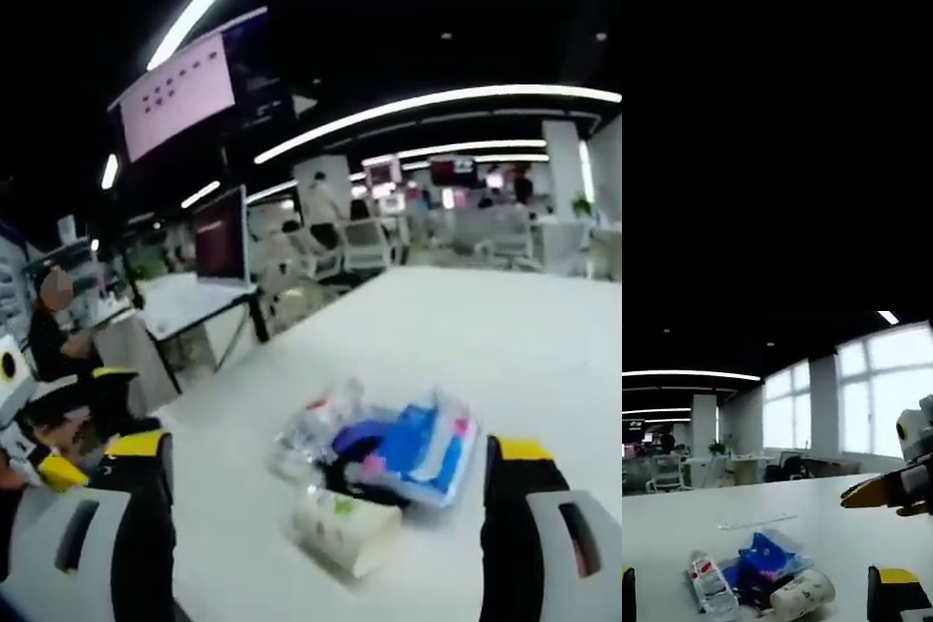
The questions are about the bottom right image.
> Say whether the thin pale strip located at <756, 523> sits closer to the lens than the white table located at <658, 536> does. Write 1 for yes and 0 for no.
0
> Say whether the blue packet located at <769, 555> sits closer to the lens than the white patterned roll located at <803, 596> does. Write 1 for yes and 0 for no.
0
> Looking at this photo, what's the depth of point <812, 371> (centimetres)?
Point <812, 371> sits about 343.7 centimetres away.
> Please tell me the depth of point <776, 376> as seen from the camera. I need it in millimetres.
Roughly 4457 millimetres from the viewpoint.
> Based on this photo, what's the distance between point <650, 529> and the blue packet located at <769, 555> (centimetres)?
Just about 42.2 centimetres.
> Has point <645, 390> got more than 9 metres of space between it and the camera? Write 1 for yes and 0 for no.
0
